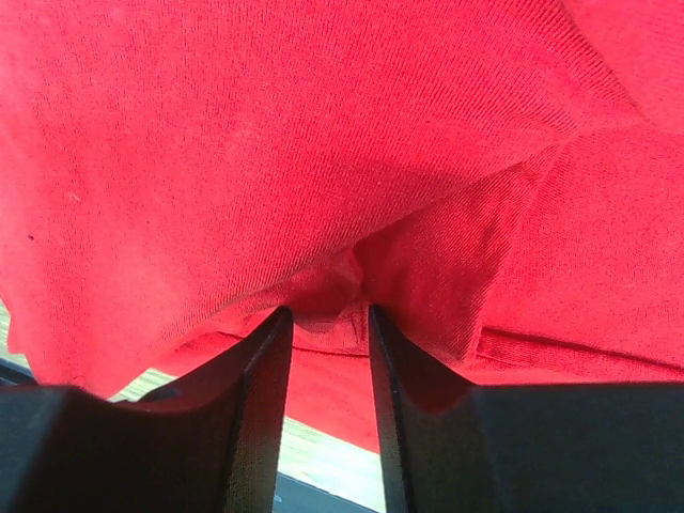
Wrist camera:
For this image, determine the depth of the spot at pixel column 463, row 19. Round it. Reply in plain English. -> The scene depth at the spot at pixel column 463, row 19 is 7 cm.
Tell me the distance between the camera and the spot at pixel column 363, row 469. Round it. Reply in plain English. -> The camera is separated from the spot at pixel column 363, row 469 by 24 cm.
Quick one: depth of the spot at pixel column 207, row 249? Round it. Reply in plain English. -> Seen from the camera, the spot at pixel column 207, row 249 lies at a depth of 11 cm.
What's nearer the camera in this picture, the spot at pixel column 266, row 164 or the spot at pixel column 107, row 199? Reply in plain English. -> Of the two, the spot at pixel column 266, row 164 and the spot at pixel column 107, row 199, the one nearest the camera is the spot at pixel column 266, row 164.
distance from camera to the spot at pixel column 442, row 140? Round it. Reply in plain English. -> The z-distance from the camera to the spot at pixel column 442, row 140 is 8 cm.
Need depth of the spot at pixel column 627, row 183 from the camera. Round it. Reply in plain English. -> Relative to the camera, the spot at pixel column 627, row 183 sits at a depth of 10 cm.
